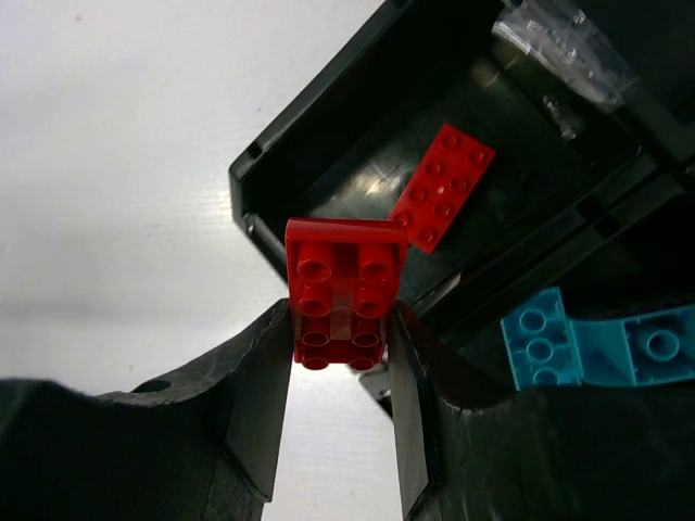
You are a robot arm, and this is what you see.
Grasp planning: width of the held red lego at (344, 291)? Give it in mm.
About 32 millimetres, judging by the image.
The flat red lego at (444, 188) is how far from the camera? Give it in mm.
Roughly 226 millimetres.
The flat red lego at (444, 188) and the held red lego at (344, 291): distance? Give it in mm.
121 millimetres
